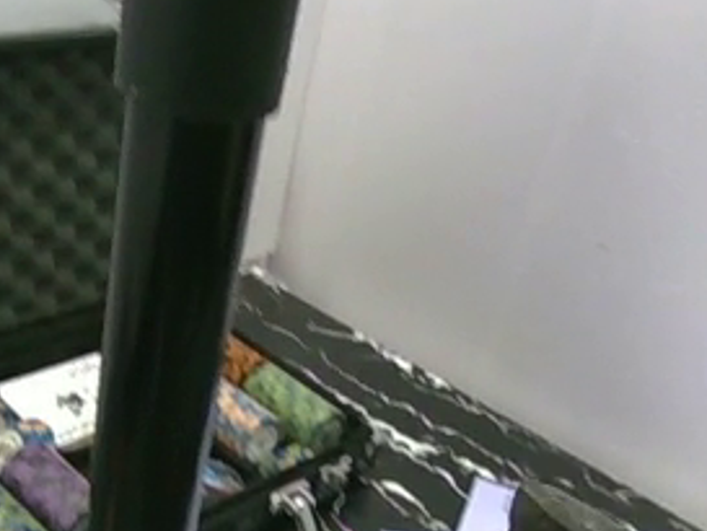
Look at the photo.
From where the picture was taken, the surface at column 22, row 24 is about 25.5 inches away.
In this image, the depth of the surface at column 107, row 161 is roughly 28.1 inches.
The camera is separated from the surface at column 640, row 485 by 30.0 inches.
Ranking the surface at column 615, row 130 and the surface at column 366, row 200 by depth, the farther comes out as the surface at column 366, row 200.
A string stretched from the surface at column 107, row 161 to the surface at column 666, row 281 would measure 15.8 inches.
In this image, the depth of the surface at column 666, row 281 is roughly 29.1 inches.
